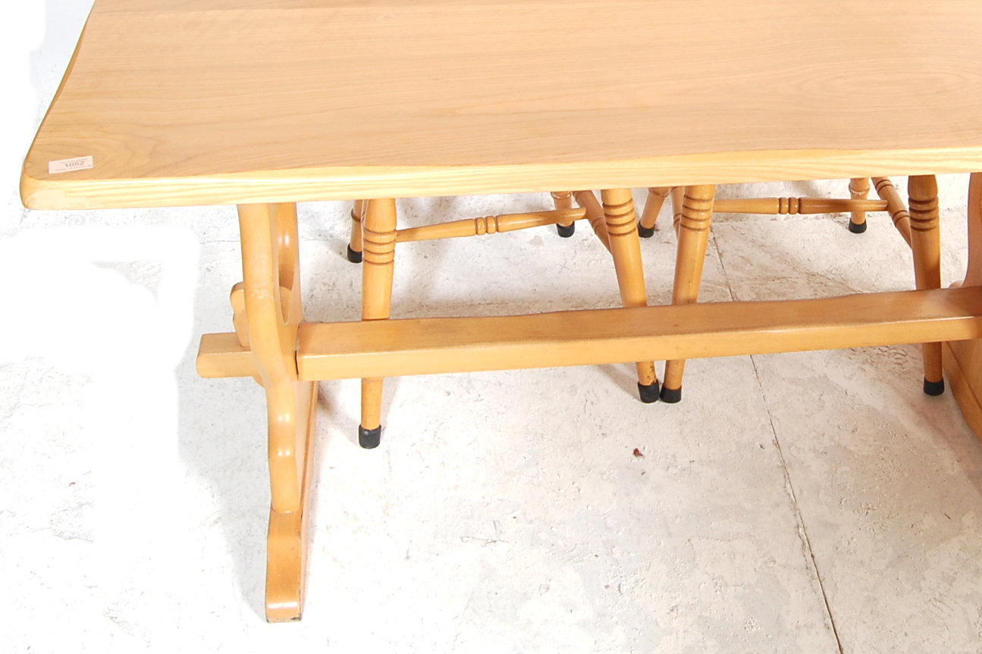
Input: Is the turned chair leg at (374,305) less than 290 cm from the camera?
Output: yep
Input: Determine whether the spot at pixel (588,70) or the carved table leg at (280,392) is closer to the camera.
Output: the spot at pixel (588,70)
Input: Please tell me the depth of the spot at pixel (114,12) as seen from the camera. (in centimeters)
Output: 176.1 cm
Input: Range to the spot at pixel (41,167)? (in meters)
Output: 1.526 m
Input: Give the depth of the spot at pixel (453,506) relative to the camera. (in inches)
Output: 82.4 in
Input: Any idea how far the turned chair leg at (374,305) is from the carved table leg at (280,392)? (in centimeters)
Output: 20.5 cm
